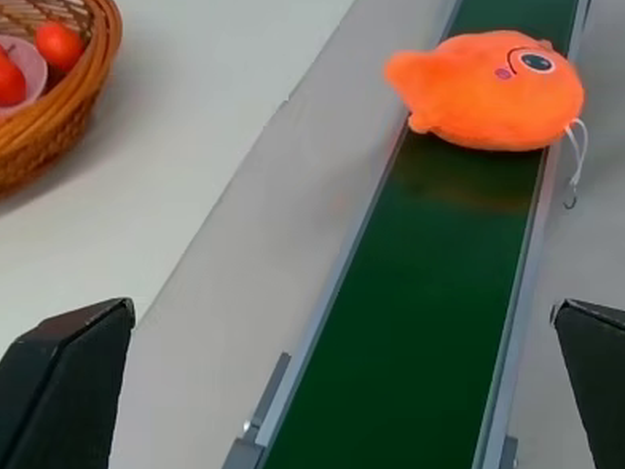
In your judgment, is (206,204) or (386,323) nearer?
(386,323)

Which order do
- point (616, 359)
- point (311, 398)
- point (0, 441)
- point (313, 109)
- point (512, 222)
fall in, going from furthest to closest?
point (313, 109)
point (512, 222)
point (311, 398)
point (616, 359)
point (0, 441)

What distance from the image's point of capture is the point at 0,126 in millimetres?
381

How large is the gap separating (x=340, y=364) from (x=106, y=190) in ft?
0.85

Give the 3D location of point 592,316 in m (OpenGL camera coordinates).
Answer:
(0.041, -0.012, -0.092)

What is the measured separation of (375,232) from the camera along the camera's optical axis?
1.042 feet

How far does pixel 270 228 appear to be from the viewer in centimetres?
41.7

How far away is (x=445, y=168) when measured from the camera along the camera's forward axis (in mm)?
343

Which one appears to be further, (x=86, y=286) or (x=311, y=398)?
(x=86, y=286)

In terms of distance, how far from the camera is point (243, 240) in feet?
1.35

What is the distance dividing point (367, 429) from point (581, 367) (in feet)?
0.54

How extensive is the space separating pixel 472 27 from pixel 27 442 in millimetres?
437

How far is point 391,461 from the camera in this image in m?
0.24

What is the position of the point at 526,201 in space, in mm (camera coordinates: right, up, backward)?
(107, 16, -321)

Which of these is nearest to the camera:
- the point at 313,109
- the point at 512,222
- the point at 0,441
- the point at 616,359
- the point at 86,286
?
the point at 0,441

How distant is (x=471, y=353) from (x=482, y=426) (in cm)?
3.3

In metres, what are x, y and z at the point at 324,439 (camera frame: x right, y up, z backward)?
(0.005, -0.082, -0.246)

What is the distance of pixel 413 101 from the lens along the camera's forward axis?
1.071 ft

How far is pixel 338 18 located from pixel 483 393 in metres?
0.43

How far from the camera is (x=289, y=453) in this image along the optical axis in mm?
244

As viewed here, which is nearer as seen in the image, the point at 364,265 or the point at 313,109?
the point at 364,265

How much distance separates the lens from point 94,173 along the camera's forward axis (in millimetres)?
464

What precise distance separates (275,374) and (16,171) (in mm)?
254
